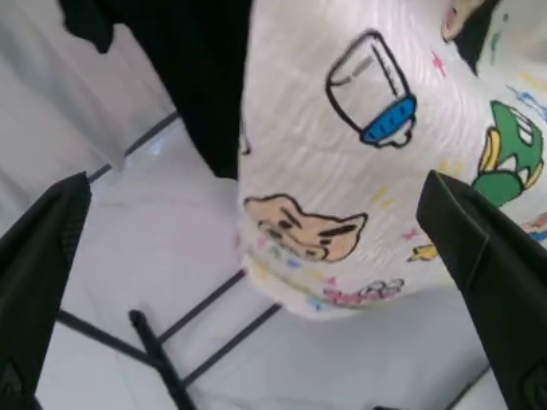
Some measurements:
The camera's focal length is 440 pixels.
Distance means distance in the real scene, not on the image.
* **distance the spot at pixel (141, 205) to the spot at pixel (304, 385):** 79.6 centimeters
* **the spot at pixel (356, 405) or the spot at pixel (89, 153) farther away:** the spot at pixel (89, 153)
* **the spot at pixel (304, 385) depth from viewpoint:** 103.9 centimeters
